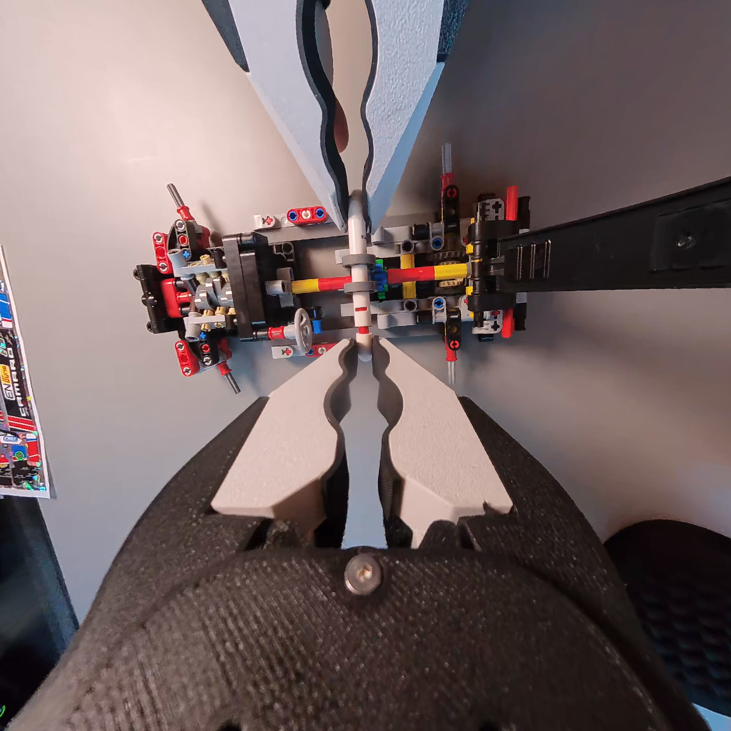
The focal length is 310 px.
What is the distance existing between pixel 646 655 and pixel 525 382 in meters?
0.178

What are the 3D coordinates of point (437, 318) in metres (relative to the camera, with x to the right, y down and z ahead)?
(0.042, -0.027, 0.178)

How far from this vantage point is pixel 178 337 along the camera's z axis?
0.222m

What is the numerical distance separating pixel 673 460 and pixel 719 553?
0.218 ft

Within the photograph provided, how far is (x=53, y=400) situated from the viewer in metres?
0.242

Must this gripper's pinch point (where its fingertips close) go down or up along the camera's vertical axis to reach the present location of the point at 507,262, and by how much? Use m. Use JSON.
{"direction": "up", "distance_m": 0.031}

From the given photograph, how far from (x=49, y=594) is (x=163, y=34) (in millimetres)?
464

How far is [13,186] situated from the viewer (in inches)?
8.14

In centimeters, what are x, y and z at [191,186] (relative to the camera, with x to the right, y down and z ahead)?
(-11.2, -11.5, 19.7)

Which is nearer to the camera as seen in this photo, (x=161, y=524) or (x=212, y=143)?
(x=161, y=524)

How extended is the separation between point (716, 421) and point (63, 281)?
456 mm

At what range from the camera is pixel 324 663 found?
4.1 centimetres

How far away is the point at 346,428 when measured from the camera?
0.227m

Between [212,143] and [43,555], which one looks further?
[43,555]

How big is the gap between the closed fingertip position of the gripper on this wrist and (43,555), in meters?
0.373

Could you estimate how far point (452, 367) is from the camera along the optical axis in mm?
192

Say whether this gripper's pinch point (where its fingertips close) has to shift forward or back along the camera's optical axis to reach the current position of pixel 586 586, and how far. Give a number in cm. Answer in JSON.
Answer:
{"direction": "back", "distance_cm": 10.0}

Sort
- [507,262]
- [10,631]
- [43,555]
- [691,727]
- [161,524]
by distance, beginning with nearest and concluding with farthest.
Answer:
[691,727], [161,524], [507,262], [43,555], [10,631]

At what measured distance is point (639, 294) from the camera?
188 mm

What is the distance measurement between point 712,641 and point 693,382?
0.187 m

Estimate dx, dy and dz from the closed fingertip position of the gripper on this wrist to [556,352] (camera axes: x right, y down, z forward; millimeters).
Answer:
(125, 6, 48)

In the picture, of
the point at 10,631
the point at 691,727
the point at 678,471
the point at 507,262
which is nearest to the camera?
the point at 691,727

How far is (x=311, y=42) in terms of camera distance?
0.099m

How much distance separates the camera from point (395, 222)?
0.615 feet

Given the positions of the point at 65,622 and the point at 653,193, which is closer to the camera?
the point at 653,193

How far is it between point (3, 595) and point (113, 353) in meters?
0.292

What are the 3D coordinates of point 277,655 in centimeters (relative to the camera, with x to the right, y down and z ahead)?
(-1.2, 4.0, 4.2)
